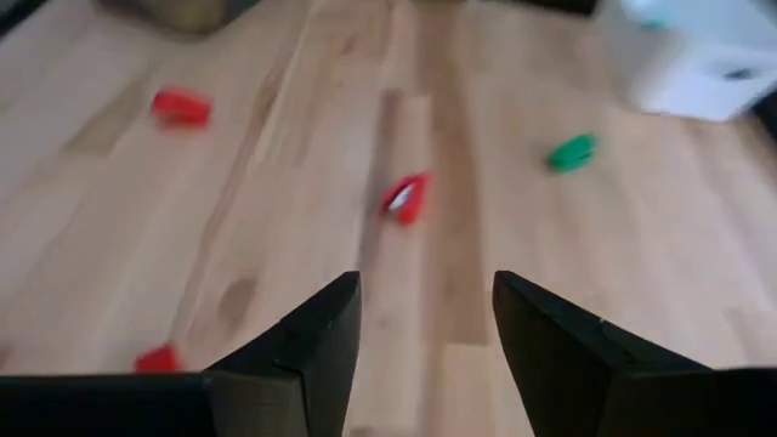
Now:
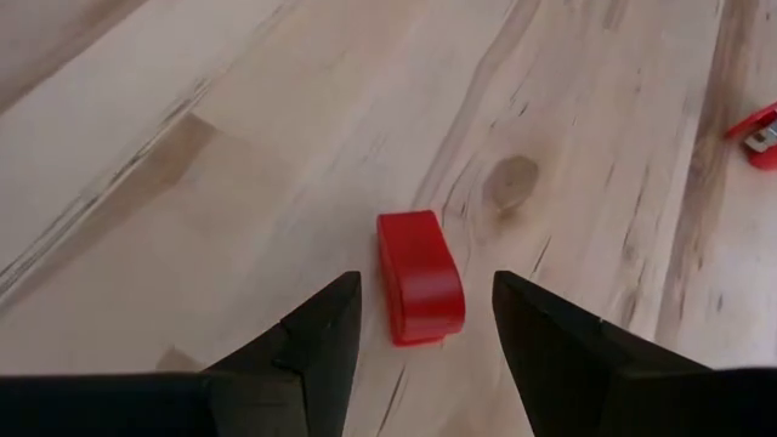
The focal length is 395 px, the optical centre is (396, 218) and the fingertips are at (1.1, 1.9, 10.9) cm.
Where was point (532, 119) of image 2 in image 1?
[247, 251]
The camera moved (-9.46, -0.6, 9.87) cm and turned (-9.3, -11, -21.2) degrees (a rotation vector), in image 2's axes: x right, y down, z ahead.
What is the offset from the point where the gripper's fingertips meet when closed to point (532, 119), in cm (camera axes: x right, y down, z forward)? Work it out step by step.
Match in image 1: (247, 251)
Lens distortion: small
Corrected for the turn = (247, 251) rotated by (9.3, 11, 21.2) degrees = (336, 148)
Parallax in x = 336 - 532 = -196 px
Pixels from centre = 336 - 396 = -60 px
Depth = (focal length * move right - pixels from centre * move ahead) / parallax = (395 * (-9.46) - (-60) * 9.87) / (-196) = (-3736.7 - (-592.2)) / (-196) = -3144.5 / (-196) = 16.0 cm
Right of the camera = (x - centre x) * depth / focal length = (532 - 396) * 16.0 / 395 = 5.5 cm
Down from the camera = (y - centre y) * depth / focal length = (119 - 218) * 16.0 / 395 = -4.0 cm
Offset = (right, down, depth) - fingertips = (5.5, -4.0, 16.0) - (1.1, 1.9, 10.9) = (4.4, -5.9, 5.1) cm
Between the fingers? no
